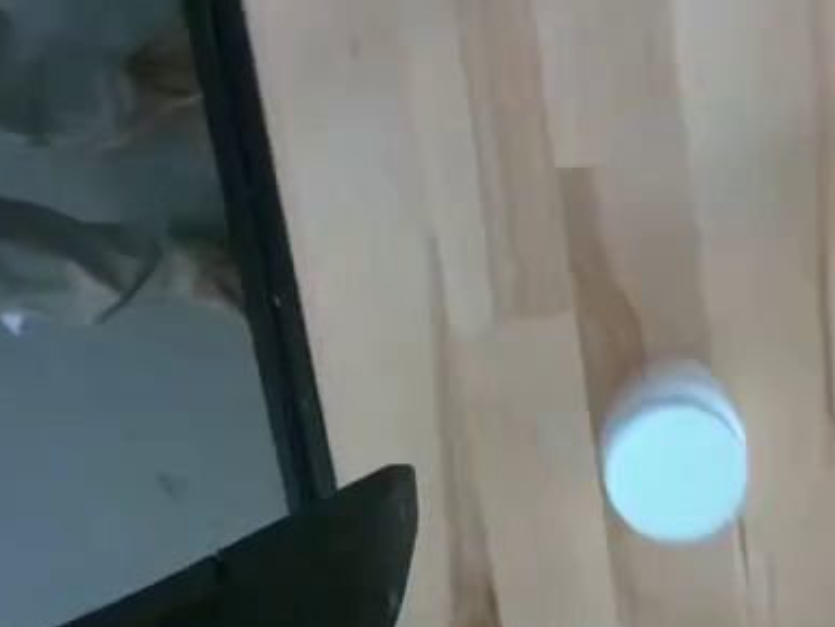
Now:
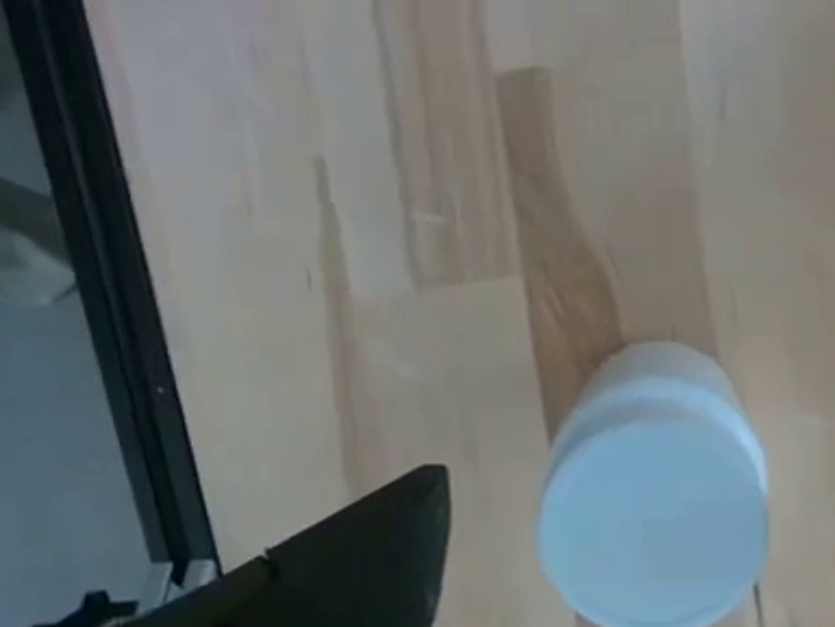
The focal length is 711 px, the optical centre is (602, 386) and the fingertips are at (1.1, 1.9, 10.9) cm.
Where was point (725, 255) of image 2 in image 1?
[718, 296]
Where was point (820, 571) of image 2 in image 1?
[789, 525]
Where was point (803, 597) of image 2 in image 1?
[777, 545]
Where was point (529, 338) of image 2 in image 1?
[580, 355]
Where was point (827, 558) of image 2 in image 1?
[794, 516]
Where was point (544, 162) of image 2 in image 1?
[591, 231]
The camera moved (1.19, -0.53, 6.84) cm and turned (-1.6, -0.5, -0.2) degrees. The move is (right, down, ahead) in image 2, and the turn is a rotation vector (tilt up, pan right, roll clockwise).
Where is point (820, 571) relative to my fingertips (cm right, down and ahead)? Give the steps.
Same point in image 1: (789, 525)
Lens distortion: small
Corrected for the turn = (789, 525) rotated by (1.6, 0.5, 0.2) degrees = (794, 505)
Disparity in y = 505 - 571 = -66 px
Pixels from centre = 505 - 386 = 119 px
Depth = (focal length · move down - pixels from centre · move ahead) / disparity = (711 · (-0.53) - 119 · 6.84) / (-66) = (-376.83 - 813.96) / (-66) = -1190.79 / (-66) = 18.0 cm
Right of the camera = (x - centre x) · depth / focal length = (820 - 602) · 18.0 / 711 = 5.5 cm
Down from the camera = (y - centre y) · depth / focal length = (571 - 386) · 18.0 / 711 = 4.7 cm
From the fingertips = (right, down, depth) - fingertips = (5.5, 4.7, 18.0) - (1.1, 1.9, 10.9) = (4.4, 2.8, 7.1) cm
Between the fingers? no
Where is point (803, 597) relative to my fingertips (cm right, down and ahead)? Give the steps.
Same point in image 1: (777, 545)
Lens distortion: small
Corrected for the turn = (777, 545) rotated by (1.6, 0.5, 0.2) degrees = (782, 525)
Disparity in y = 525 - 597 = -72 px
Pixels from centre = 525 - 386 = 139 px
Depth = (focal length · move down - pixels from centre · move ahead) / disparity = (711 · (-0.53) - 139 · 6.84) / (-72) = (-376.83 - 950.76) / (-72) = -1327.59 / (-72) = 18.4 cm
Right of the camera = (x - centre x) · depth / focal length = (803 - 602) · 18.4 / 711 = 5.2 cm
Down from the camera = (y - centre y) · depth / focal length = (597 - 386) · 18.4 / 711 = 5.5 cm
From the fingertips = (right, down, depth) - fingertips = (5.2, 5.5, 18.4) - (1.1, 1.9, 10.9) = (4.1, 3.6, 7.5) cm
Between the fingers? no
